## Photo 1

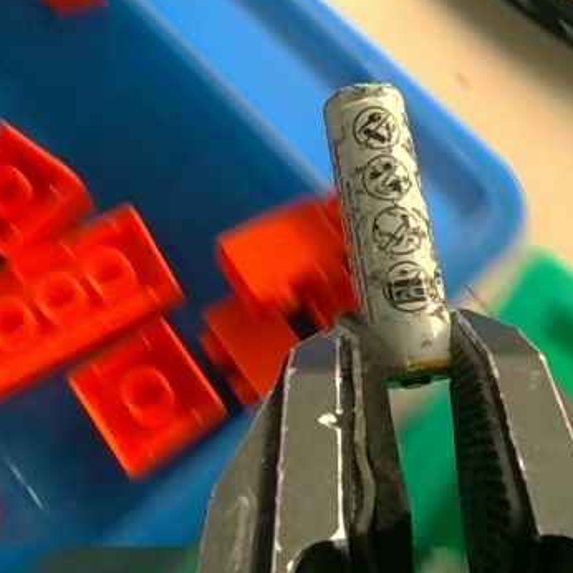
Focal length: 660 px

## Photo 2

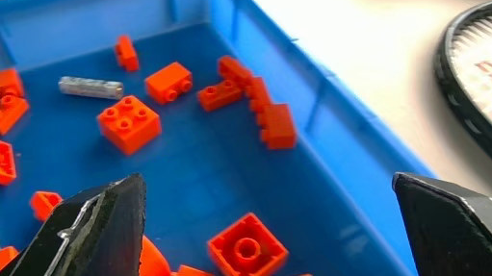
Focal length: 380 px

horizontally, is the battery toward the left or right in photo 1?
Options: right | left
right
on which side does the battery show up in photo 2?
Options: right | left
left
